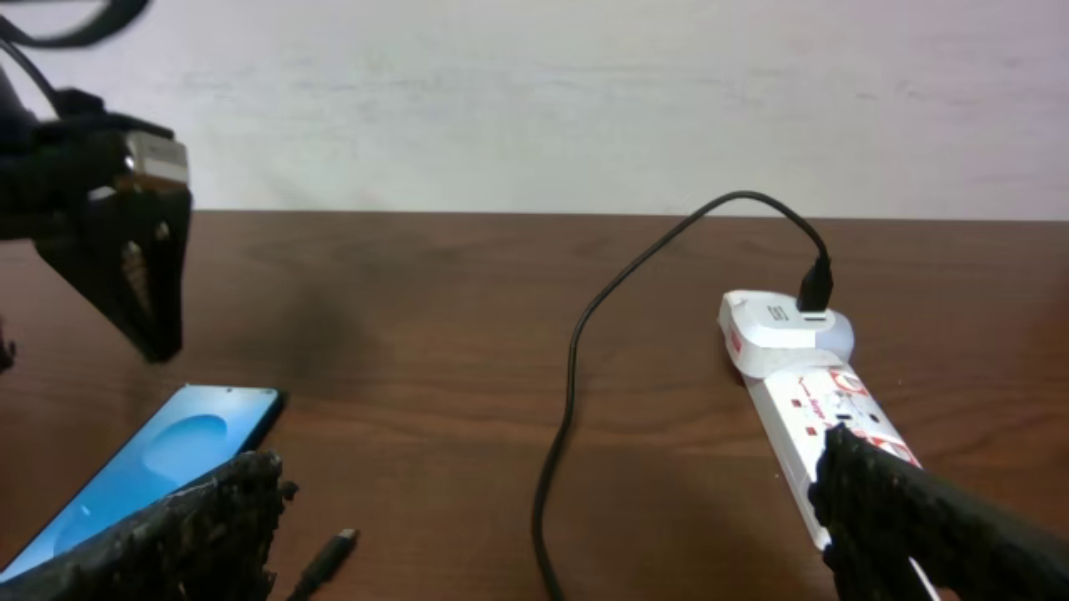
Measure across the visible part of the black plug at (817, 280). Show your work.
True span ~ 3.4 cm
Endpoints: (810, 310), (824, 255)
Apparent span = sqrt((824 - 810)**2 + (310 - 255)**2) = 57 px
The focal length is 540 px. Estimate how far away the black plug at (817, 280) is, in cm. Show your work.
Distance from the camera = focal length * true span / apparent span = 540 * 3.4 / 57 = 32.2 cm
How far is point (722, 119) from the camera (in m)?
0.538
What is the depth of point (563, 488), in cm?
29.2
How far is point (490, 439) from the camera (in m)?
0.323
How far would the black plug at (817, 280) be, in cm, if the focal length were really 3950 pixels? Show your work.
Distance from the camera = focal length * true span / apparent span = 3950 * 3.4 / 57 = 235.6 cm
